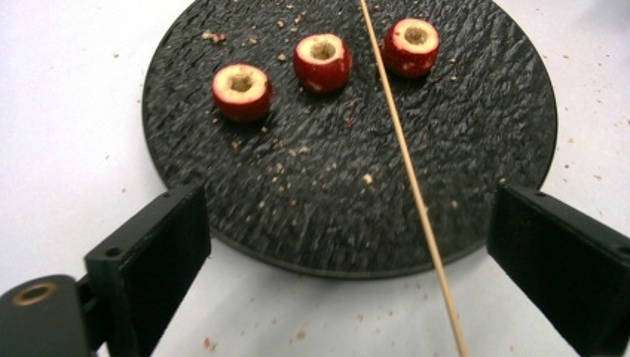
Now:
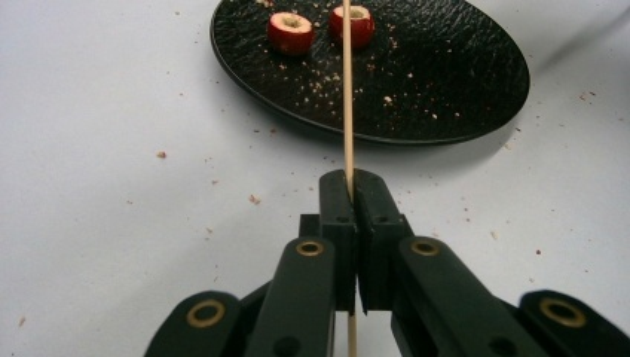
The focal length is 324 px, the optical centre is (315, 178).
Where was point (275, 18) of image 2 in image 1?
[220, 80]
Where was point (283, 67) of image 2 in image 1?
[236, 144]
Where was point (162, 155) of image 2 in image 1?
hidden
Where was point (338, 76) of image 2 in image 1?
[305, 146]
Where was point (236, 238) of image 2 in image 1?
out of view
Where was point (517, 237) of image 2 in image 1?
out of view
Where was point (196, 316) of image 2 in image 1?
on the gripper
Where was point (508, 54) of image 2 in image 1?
[532, 82]
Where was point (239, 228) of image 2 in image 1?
out of view
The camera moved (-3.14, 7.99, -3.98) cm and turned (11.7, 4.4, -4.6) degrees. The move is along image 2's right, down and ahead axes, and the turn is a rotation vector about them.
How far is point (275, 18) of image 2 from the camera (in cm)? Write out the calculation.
Match in image 1: (220, 80)
Lens distortion: small
With the camera's turn undone = (220, 80) rotated by (-11.7, -4.4, 4.6) degrees = (202, 139)
Disparity in y = 139 − 18 = 121 px
Pixels from centre = 139 − 178 = -39 px
Depth = (focal length × move down − pixels from centre × move ahead) / disparity = (324 × 7.99 − (-39) × (-3.98)) / 121 = (2588.76 − 155.22) / 121 = 2433.54 / 121 = 20.1 cm
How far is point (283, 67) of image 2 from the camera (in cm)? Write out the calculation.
Match in image 1: (236, 144)
Lens distortion: small
With the camera's turn undone = (236, 144) rotated by (-11.7, -4.4, 4.6) degrees = (210, 203)
Disparity in y = 203 − 67 = 136 px
Pixels from centre = 203 − 178 = 25 px
Depth = (focal length × move down − pixels from centre × move ahead) / disparity = (324 × 7.99 − 25 × (-3.98)) / 136 = (2588.76 − (-99.5)) / 136 = 2688.26 / 136 = 19.8 cm
